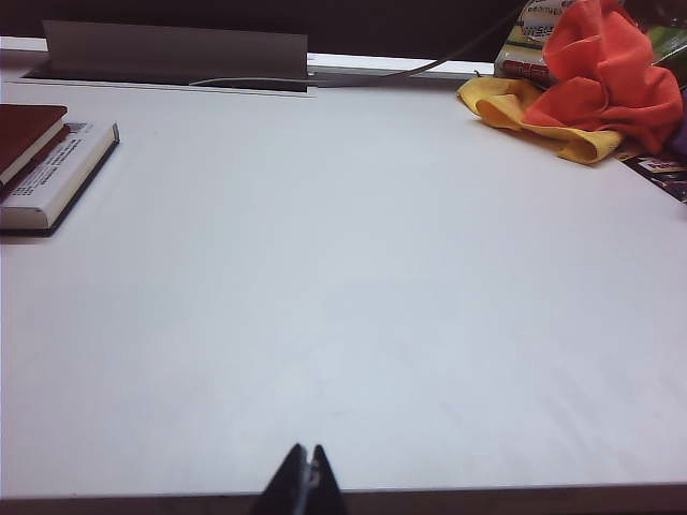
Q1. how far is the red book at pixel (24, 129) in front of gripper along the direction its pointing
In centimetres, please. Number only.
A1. 31.9

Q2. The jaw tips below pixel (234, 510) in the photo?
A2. no

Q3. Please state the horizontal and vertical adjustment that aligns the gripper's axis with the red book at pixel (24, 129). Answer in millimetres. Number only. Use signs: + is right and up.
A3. -258, -36

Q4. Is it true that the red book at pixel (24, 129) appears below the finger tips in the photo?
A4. no

